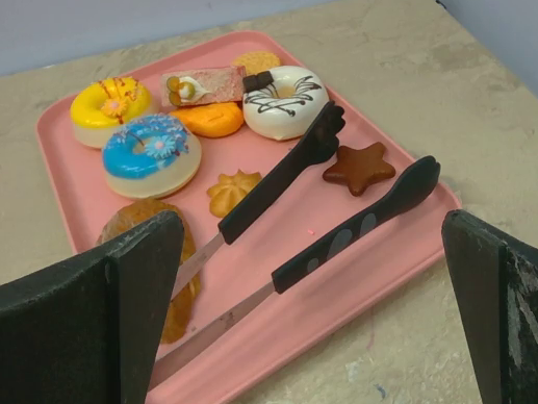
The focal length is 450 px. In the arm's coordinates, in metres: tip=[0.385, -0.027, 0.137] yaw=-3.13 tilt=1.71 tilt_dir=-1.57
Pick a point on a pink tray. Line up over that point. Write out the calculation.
Pink tray: pixel (300, 316)
Going straight down, the gripper lands at: (341, 373)
Error right in the picture ≈ -0.021 m
Error up in the picture ≈ 0.030 m
Picture right, in the arm's axes = (cos(yaw), sin(yaw)) = (cos(-3.13), sin(-3.13)) = (-1.000, -0.012)
Picture up, in the arm's axes = (-sin(yaw), cos(yaw)) = (0.012, -1.000)
Move = error right * picture right + error up * picture up = -0.021 * (-1.000, -0.012) + 0.030 * (0.012, -1.000) = (0.021, -0.030) m
New position = tip + move = (0.385, -0.027) + (0.021, -0.030) = (0.406, -0.057) m
Length of the move = sqrt(0.021^2 + (-0.030)^2) = 0.037 m
Already lined up (within 0.02 m)? 0.037 >= 0.02, so no
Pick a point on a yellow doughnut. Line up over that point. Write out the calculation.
Yellow doughnut: pixel (113, 102)
Going straight down, the gripper lands at: (341, 373)
Error right in the picture ≈ -0.163 m
Error up in the picture ≈ 0.191 m
Picture right, in the arm's axes = (cos(yaw), sin(yaw)) = (cos(-3.13), sin(-3.13)) = (-1.000, -0.012)
Picture up, in the arm's axes = (-sin(yaw), cos(yaw)) = (0.012, -1.000)
Move = error right * picture right + error up * picture up = -0.163 * (-1.000, -0.012) + 0.191 * (0.012, -1.000) = (0.165, -0.189) m
New position = tip + move = (0.385, -0.027) + (0.165, -0.189) = (0.550, -0.216) m
Length of the move = sqrt(0.165^2 + (-0.189)^2) = 0.251 m
Already lined up (within 0.02 m)? 0.251 >= 0.02, so no
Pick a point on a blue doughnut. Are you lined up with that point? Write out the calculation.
Blue doughnut: pixel (156, 129)
Going straight down, the gripper lands at: (341, 373)
Error right in the picture ≈ -0.121 m
Error up in the picture ≈ 0.156 m
Picture right, in the arm's axes = (cos(yaw), sin(yaw)) = (cos(-3.13), sin(-3.13)) = (-1.000, -0.012)
Picture up, in the arm's axes = (-sin(yaw), cos(yaw)) = (0.012, -1.000)
Move = error right * picture right + error up * picture up = -0.121 * (-1.000, -0.012) + 0.156 * (0.012, -1.000) = (0.123, -0.155) m
New position = tip + move = (0.385, -0.027) + (0.123, -0.155) = (0.508, -0.182) m
Length of the move = sqrt(0.123^2 + (-0.155)^2) = 0.198 m
Lined up (within 0.02 m)? 0.198 >= 0.02, so no
